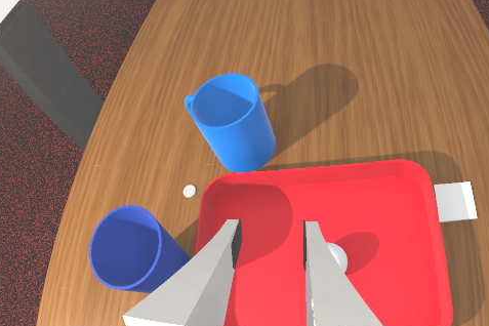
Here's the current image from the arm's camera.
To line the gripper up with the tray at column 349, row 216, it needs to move 7.4 cm to the right.
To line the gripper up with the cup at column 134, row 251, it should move 17.9 cm to the left and 14.1 cm down.
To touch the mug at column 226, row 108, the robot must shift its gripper 8.3 cm to the left, 0.8 cm up and 30.7 cm forward.
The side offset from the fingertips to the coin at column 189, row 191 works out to 13.1 cm to the left.
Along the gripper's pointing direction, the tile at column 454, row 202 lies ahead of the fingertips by 20.3 cm.
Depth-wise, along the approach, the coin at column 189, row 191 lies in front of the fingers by 26.7 cm.
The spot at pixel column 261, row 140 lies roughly 26.2 cm from the fingertips.
